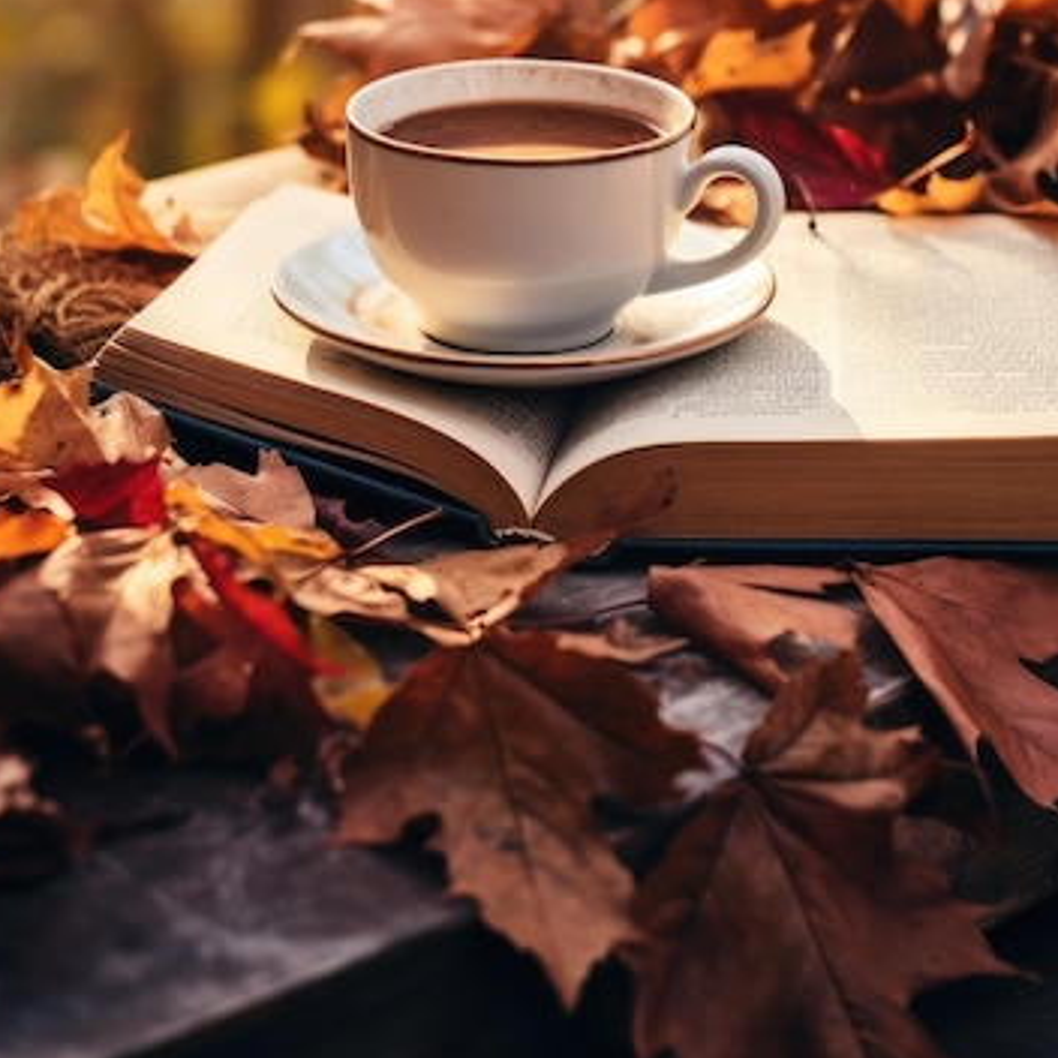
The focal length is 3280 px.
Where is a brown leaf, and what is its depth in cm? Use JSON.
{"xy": [813, 933], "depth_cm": 75.6}
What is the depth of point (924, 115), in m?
1.112
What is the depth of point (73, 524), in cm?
83.7
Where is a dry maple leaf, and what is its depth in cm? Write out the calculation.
Pixel: (521, 785)
Endpoints: (431, 653), (620, 939)
Size in pixels = √((620 - 431)² + (939 - 653)²) = 343 px
True size ≈ 8.0 cm
Depth = focal length × true size / size in pixels = 3280 × 8.0 / 343 = 76.5 cm
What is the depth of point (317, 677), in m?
0.800
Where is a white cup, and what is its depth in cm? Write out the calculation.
Pixel: (536, 199)
Endpoints: (350, 187), (782, 211)
Size in pixels = √((782 - 350)² + (211 - 187)²) = 433 px
True size ≈ 12.0 cm
Depth = focal length × true size / size in pixels = 3280 × 12.0 / 433 = 90.9 cm
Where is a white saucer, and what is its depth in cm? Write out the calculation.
Pixel: (404, 347)
Endpoints: (278, 299), (740, 329)
Size in pixels = √((740 - 278)² + (329 - 299)²) = 463 px
True size ≈ 13.2 cm
Depth = focal length × true size / size in pixels = 3280 × 13.2 / 463 = 93.5 cm
